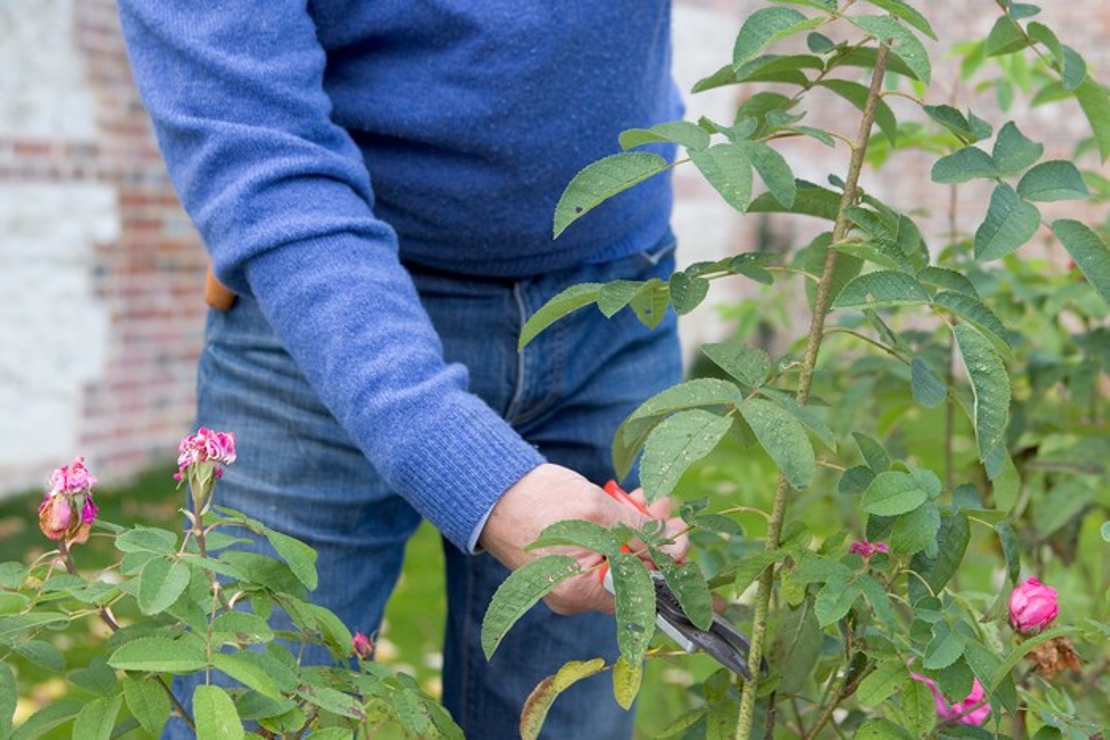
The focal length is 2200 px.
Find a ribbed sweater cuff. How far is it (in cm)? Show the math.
Pixel: (464, 469)
Endpoints: (432, 523), (496, 415)
Apparent span = √((496 − 432)² + (523 − 415)²) = 126 px
True span ≈ 8.9 cm
Depth = focal length × true span / apparent span = 2200 × 8.9 / 126 = 155.4 cm
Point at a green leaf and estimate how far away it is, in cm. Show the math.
Pixel: (985, 386)
Endpoints: (971, 326), (996, 443)
Apparent span = √((996 − 971)² + (443 − 326)²) = 120 px
True span ≈ 7.5 cm
Depth = focal length × true span / apparent span = 2200 × 7.5 / 120 = 137.5 cm
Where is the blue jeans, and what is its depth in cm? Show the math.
Pixel: (378, 518)
Endpoints: (178, 680), (678, 375)
Apparent span = √((678 − 178)² + (680 − 375)²) = 586 px
True span ≈ 51.2 cm
Depth = focal length × true span / apparent span = 2200 × 51.2 / 586 = 192.2 cm
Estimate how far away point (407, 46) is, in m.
1.804
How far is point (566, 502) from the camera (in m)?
1.512
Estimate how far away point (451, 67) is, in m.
1.792
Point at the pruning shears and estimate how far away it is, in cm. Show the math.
Pixel: (677, 618)
Endpoints: (604, 486), (745, 678)
Apparent span = √((745 − 604)² + (678 − 486)²) = 238 px
True span ≈ 16.0 cm
Depth = focal length × true span / apparent span = 2200 × 16.0 / 238 = 147.9 cm
